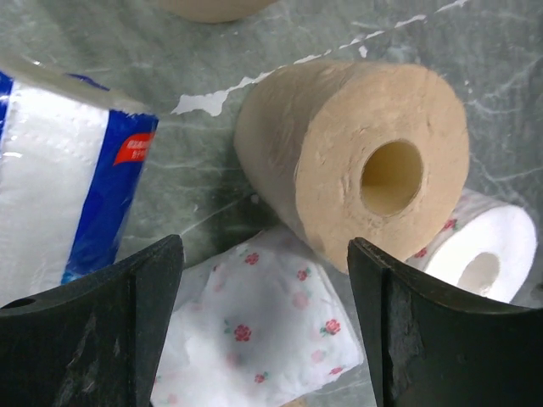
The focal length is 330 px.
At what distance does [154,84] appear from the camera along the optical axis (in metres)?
0.209

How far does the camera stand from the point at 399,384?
0.085 m

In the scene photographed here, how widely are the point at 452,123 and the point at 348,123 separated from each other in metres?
0.065

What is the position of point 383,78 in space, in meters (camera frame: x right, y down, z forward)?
(0.048, -0.055, 0.149)

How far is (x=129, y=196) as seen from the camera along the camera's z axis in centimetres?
15.3

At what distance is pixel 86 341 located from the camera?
0.076 meters

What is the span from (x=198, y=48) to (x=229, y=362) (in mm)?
188

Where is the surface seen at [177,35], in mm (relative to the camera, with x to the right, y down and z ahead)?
(-62, -103, 205)

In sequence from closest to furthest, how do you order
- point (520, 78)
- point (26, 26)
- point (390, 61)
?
1. point (26, 26)
2. point (390, 61)
3. point (520, 78)

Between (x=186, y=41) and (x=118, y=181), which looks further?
(x=186, y=41)

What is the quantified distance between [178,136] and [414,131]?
0.149 m

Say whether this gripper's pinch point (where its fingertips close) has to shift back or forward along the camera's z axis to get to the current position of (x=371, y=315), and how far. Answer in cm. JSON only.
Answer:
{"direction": "back", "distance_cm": 4.0}

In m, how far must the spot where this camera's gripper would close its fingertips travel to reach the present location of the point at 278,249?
0.048

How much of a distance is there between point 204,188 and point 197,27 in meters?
0.107

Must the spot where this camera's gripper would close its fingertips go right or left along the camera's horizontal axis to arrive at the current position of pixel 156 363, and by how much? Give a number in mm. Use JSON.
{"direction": "left", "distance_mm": 40}

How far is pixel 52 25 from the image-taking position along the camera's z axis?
0.591 ft

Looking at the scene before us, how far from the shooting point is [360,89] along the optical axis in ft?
0.482

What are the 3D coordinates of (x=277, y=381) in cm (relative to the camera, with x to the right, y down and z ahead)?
(-0.1, 10.3, 18.8)

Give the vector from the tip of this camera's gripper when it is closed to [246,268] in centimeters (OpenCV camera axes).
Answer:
(-1.5, 2.2, 4.5)

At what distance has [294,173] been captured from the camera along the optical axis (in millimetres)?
150

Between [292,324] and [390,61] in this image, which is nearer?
[292,324]

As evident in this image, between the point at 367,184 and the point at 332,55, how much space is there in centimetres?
11.3

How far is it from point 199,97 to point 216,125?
0.021 m

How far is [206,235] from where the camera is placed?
259mm

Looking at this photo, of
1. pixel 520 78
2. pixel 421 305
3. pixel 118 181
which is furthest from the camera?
pixel 520 78

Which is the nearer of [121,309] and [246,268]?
[121,309]

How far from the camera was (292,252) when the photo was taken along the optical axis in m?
0.192
